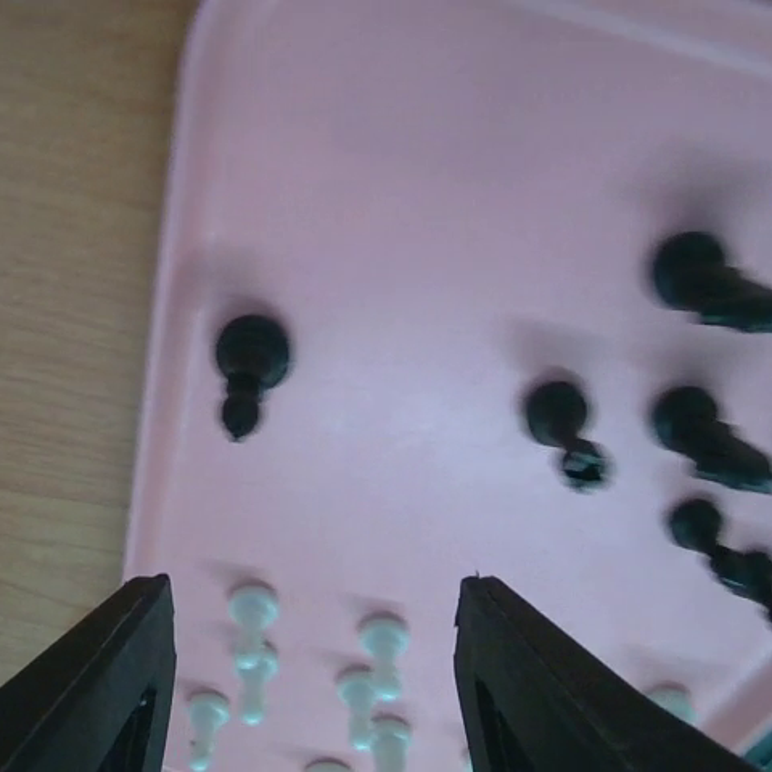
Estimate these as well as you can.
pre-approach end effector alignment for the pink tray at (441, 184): 1.0 in right, 2.1 in up
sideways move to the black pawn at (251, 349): 0.6 in left
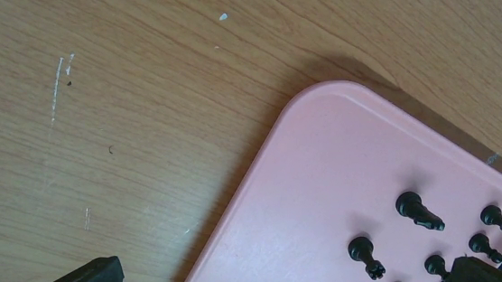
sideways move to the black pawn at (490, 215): 6.0 in right
